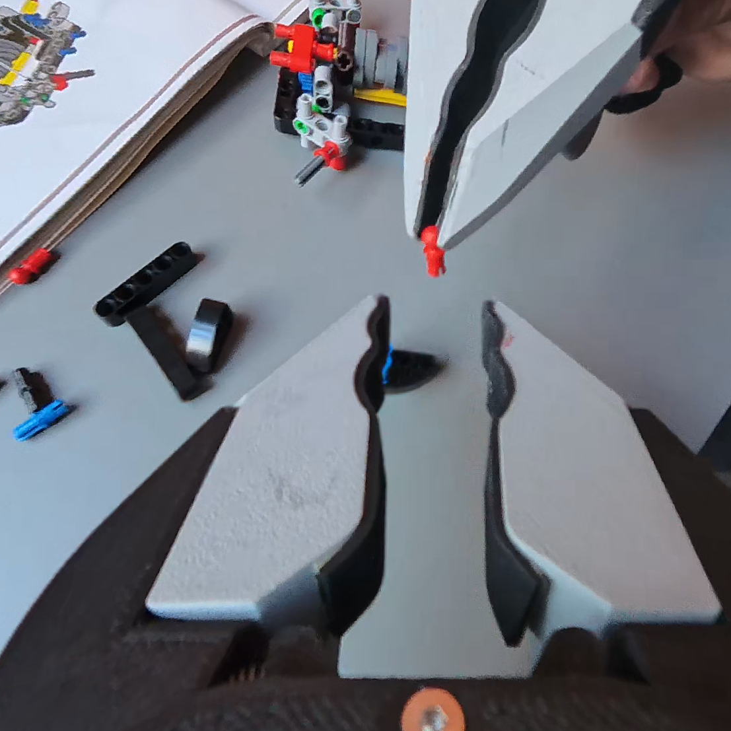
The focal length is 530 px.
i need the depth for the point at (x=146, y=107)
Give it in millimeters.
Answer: 220 millimeters
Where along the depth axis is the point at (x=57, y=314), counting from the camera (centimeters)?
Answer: 20.3 centimeters
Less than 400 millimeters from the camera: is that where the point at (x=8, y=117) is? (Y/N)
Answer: Y
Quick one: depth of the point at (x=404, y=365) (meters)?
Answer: 0.189 meters
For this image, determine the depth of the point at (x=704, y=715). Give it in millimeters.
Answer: 48 millimeters
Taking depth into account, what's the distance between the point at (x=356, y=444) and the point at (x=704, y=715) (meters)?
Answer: 0.057 meters
